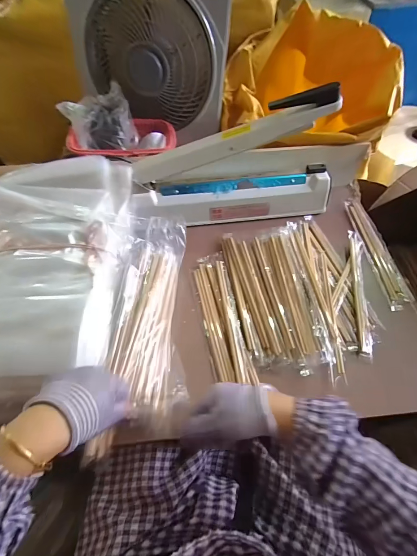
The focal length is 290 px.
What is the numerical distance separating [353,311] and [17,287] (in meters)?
0.543

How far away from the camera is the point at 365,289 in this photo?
0.536 metres

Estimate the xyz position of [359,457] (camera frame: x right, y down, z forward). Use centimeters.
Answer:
(14.0, 16.5, 26.5)

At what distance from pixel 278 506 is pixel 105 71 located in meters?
0.891

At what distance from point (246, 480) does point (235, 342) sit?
206 mm

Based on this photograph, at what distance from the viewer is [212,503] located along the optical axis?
1.299ft

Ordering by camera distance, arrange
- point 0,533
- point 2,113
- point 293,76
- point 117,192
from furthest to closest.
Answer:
point 2,113 → point 293,76 → point 117,192 → point 0,533

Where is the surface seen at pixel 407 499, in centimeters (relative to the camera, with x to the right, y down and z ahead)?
(17.2, 19.2, 25.0)

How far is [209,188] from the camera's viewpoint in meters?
0.583

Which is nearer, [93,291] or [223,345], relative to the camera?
[93,291]

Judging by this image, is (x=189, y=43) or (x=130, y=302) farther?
(x=189, y=43)

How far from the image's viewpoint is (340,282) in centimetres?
53.7

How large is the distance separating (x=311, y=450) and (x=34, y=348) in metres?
0.360

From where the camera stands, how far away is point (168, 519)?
392 millimetres

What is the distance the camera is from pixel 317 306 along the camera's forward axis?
1.611 ft

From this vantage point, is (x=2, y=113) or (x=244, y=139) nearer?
(x=244, y=139)

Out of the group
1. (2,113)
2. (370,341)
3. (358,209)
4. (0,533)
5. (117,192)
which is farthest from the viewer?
(2,113)

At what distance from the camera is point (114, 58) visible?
629 mm

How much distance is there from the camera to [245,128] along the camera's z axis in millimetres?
496

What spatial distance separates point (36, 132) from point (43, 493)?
1.078 m

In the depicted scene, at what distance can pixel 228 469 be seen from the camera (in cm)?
46.2

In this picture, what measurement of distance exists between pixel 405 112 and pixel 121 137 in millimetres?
1122

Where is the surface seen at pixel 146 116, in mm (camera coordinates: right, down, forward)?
(-152, -394, 703)
